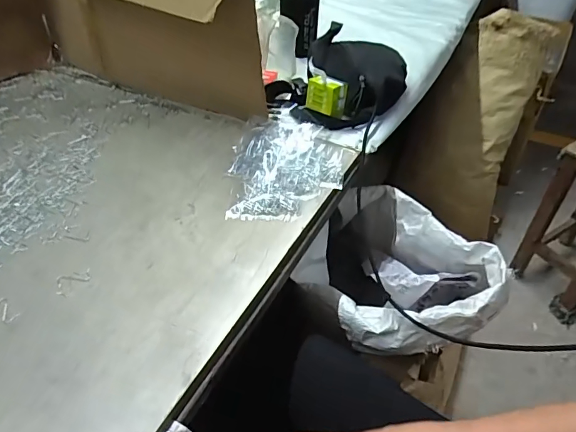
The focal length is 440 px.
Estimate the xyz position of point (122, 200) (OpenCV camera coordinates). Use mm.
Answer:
(-228, -21, 600)

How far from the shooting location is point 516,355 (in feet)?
4.055

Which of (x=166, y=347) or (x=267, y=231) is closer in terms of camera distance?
(x=166, y=347)

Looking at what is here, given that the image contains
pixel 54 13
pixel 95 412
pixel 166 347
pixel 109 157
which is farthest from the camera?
pixel 54 13

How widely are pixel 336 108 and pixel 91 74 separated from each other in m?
0.524

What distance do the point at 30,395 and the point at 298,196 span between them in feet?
1.215

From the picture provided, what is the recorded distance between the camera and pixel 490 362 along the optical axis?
4.046 feet

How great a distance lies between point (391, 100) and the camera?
77.8 cm

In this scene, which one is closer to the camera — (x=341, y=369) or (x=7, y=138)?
(x=341, y=369)

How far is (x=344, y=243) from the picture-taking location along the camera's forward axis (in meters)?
0.954

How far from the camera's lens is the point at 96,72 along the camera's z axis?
879mm

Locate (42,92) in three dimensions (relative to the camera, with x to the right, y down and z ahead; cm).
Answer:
(-47.3, -23.8, 83.9)

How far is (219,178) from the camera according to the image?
2.062 feet

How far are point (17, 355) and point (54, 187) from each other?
27.0 cm

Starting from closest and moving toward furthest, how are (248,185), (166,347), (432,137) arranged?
1. (166,347)
2. (248,185)
3. (432,137)

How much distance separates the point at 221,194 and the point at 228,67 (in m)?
0.233

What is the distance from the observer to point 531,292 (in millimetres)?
1489

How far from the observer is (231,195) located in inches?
22.95

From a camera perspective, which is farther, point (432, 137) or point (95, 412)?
point (432, 137)

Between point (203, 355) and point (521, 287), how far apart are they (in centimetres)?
140.6

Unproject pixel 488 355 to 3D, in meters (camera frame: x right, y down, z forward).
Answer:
(0.573, 0.398, 1.245)

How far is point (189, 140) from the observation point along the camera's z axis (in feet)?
2.308

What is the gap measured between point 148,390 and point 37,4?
841mm
